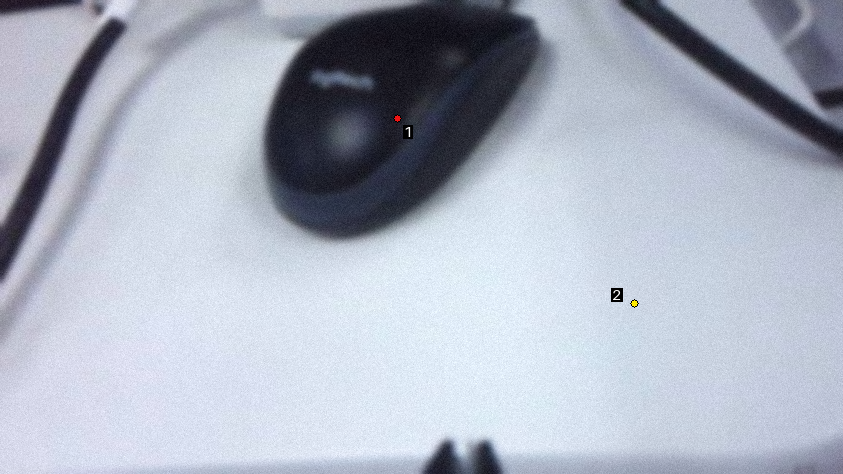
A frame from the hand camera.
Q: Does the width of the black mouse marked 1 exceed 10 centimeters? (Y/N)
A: N
